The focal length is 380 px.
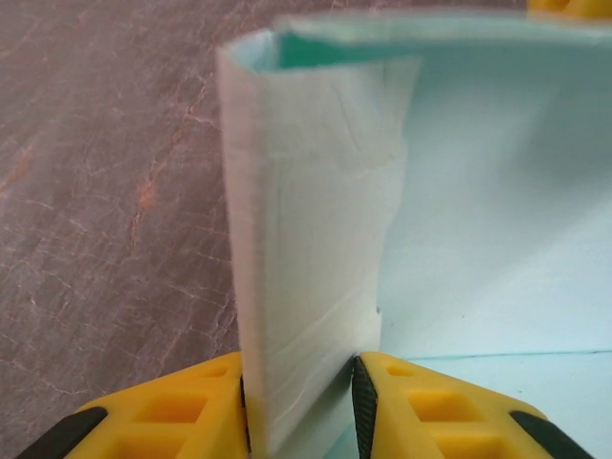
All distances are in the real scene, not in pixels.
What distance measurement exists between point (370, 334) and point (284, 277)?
4.5 centimetres

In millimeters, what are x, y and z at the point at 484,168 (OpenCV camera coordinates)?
(50, -17, 102)

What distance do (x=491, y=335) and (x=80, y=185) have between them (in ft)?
0.779

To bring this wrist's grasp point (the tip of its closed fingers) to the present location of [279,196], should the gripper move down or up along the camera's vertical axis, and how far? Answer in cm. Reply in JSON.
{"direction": "up", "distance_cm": 4.0}

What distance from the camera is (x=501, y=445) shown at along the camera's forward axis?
55 mm

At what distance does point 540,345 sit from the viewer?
146mm

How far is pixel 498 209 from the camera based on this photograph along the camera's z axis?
10.9 cm

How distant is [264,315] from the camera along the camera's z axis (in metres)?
0.066

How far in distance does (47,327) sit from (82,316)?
1.9 centimetres

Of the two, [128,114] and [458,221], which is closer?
[458,221]

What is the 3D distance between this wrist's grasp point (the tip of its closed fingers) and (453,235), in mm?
59

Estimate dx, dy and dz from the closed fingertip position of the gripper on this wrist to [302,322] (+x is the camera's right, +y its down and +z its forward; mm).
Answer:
(-1, -17, -20)

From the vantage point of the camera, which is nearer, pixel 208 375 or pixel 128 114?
pixel 208 375

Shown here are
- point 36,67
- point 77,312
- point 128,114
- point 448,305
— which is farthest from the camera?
point 36,67

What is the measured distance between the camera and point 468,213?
0.109m

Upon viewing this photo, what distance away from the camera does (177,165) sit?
228 mm

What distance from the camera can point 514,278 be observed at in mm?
125

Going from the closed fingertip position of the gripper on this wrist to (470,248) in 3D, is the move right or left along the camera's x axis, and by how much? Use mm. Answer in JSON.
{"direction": "right", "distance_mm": 52}

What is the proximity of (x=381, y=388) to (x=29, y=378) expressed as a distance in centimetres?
18.9

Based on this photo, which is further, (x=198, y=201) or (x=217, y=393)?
(x=198, y=201)

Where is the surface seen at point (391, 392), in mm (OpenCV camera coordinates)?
(17, 30, 69)

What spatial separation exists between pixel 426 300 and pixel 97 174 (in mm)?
209

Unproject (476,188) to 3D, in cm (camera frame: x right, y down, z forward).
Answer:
(4.9, -1.2, 10.5)

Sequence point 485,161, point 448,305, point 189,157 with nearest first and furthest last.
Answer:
point 485,161, point 448,305, point 189,157

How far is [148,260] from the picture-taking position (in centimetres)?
20.1

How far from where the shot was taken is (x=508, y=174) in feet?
0.338

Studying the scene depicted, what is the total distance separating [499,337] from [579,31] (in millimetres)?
106
